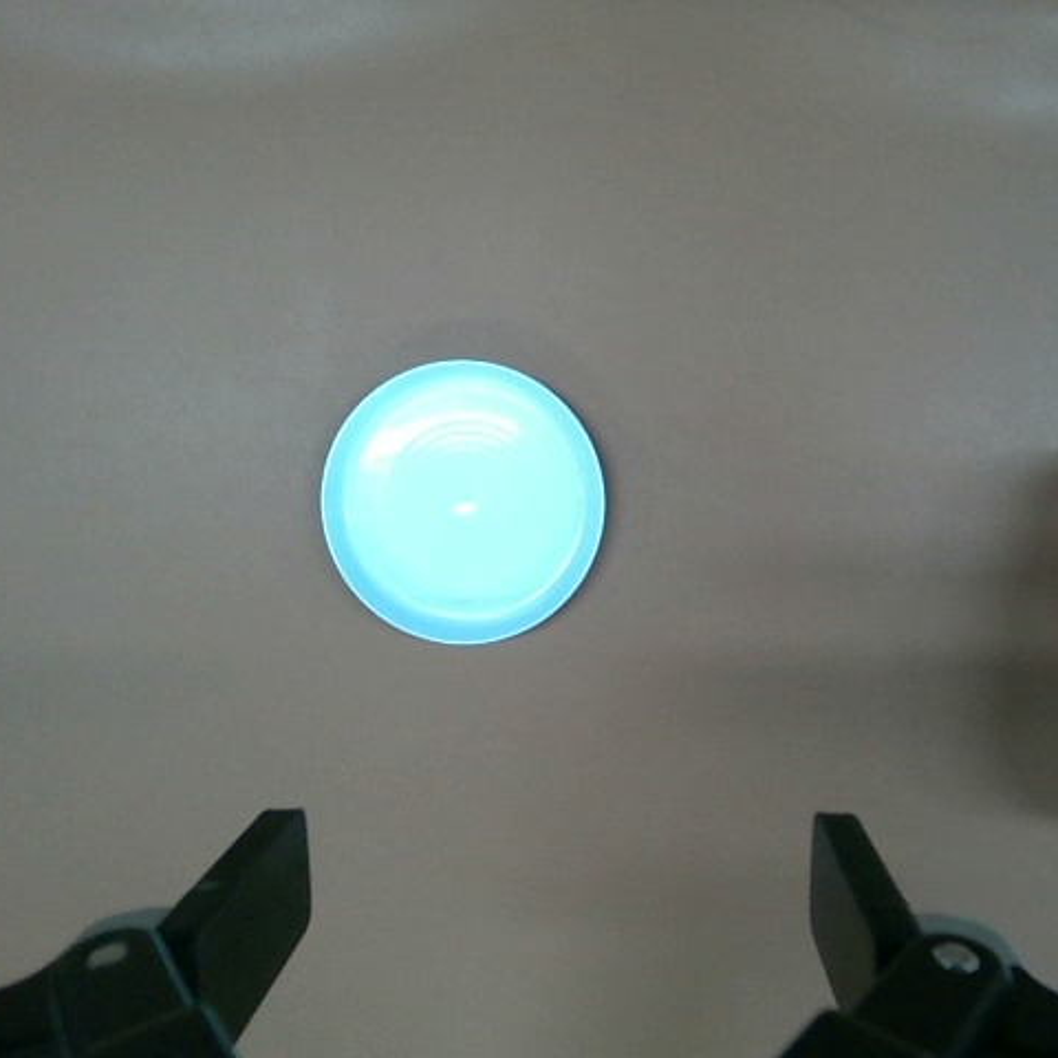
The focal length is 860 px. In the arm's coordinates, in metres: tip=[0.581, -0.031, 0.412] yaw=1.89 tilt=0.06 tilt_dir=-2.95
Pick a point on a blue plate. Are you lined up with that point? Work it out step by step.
Blue plate: at (463, 503)
Spot straight below the gripper: (595, 610)
Offset right in the image ≈ -0.086 m
Offset up in the image ≈ 0.074 m
Image right, in the arm's axes = (cos(yaw), sin(yaw)) = (cos(1.89), sin(1.89)) = (-0.314, 0.949)
Image up, in the arm's axes = (-sin(yaw), cos(yaw)) = (-0.949, -0.314)
Move = offset right · image right + offset up · image up = -0.086 · (-0.314, 0.949) + 0.074 · (-0.949, -0.314) = (-0.043, -0.105) m
Target = tip + move = (0.581, -0.031) + (-0.043, -0.105) = (0.538, -0.136) m
Length of the move = √((-0.043)² + (-0.105)²) = 0.113 m
Lined up (within 0.02 m)? 0.113 ≥ 0.02, so no
